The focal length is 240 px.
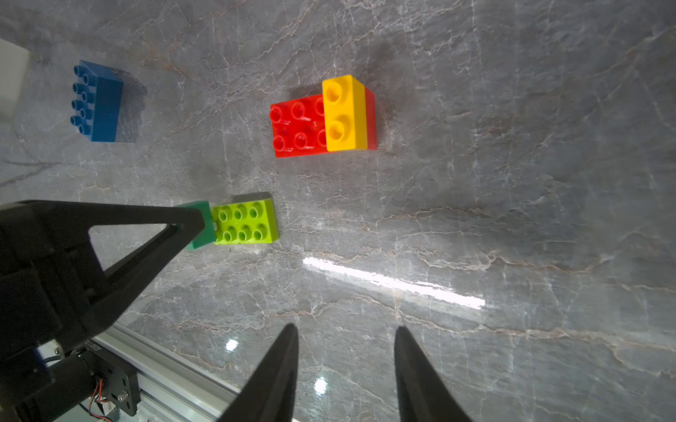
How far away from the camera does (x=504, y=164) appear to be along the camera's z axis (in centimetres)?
12.4

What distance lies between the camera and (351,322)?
6.93 inches

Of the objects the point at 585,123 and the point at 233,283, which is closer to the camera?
the point at 585,123

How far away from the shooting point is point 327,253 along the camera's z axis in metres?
0.17

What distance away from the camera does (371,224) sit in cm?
15.8

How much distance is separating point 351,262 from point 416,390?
10.3 cm

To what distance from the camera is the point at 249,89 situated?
0.585 feet

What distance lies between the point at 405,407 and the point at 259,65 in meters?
0.20

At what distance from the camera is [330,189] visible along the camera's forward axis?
16.6 cm

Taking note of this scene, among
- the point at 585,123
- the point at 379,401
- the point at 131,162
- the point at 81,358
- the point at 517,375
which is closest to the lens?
the point at 585,123

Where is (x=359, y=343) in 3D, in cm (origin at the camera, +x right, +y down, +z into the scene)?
(1.2, 9.6, 17.6)

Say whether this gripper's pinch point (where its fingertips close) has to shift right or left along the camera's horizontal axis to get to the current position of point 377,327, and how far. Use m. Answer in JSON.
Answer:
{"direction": "right", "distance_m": 0.024}

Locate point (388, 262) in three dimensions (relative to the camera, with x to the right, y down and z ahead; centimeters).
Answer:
(3.0, 3.6, 15.8)

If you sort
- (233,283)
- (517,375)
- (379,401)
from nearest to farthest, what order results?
(517,375) < (379,401) < (233,283)

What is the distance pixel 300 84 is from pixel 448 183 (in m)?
0.11

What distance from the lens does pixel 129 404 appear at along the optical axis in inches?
12.72

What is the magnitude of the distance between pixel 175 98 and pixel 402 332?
0.25m

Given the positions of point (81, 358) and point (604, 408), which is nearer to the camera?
point (604, 408)

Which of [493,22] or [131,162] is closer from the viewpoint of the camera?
[493,22]

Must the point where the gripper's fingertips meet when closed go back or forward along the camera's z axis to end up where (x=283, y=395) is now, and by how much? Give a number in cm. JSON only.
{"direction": "back", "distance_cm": 2.0}

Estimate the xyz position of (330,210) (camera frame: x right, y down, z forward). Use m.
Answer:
(-0.009, 0.004, 0.168)

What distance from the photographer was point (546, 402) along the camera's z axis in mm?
134

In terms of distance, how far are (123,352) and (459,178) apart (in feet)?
1.52

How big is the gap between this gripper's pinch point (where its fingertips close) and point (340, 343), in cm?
10.0

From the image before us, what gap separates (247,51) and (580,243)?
23.0cm

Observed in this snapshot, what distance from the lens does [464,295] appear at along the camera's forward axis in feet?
0.47

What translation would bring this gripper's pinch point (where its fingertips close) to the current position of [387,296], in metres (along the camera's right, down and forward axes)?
(0.030, 0.008, 0.066)
